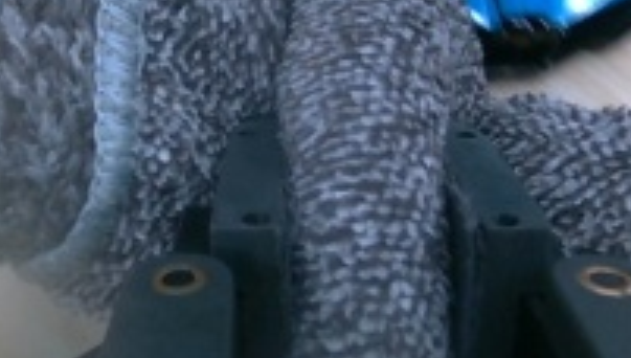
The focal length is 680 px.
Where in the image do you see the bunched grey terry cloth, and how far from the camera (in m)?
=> column 255, row 4, 0.077 metres
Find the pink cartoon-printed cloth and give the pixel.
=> I don't see any pink cartoon-printed cloth in this image.
